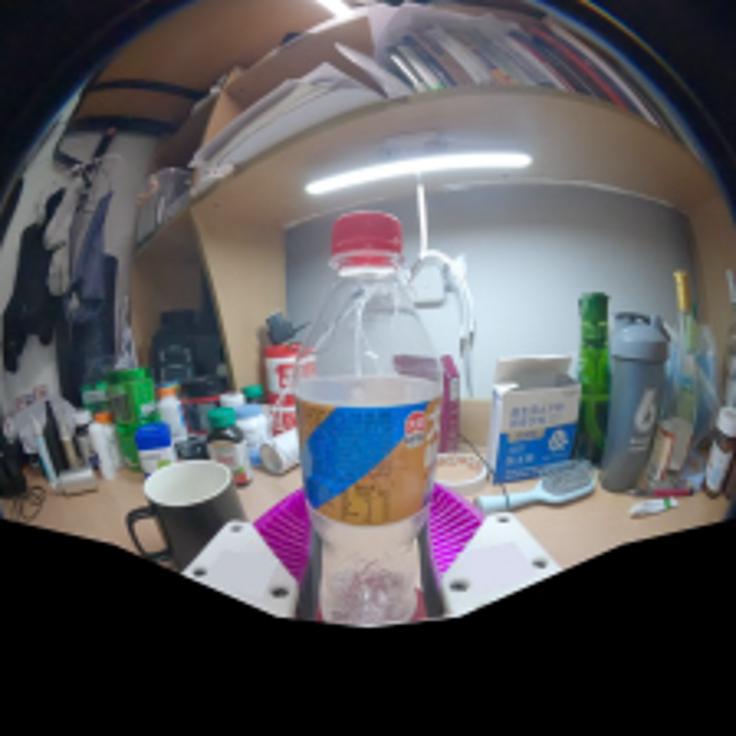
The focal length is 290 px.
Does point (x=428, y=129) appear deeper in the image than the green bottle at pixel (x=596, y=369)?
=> Nope
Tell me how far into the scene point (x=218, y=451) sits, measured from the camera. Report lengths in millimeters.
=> In camera coordinates, point (x=218, y=451) has a depth of 339mm.
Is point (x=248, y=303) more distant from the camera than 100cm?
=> Nope
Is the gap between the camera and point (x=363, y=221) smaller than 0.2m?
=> Yep
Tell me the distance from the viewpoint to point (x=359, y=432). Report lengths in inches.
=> The depth of point (x=359, y=432) is 3.3in.
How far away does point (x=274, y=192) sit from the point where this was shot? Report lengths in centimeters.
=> In this image, the depth of point (x=274, y=192) is roughly 41.3cm.
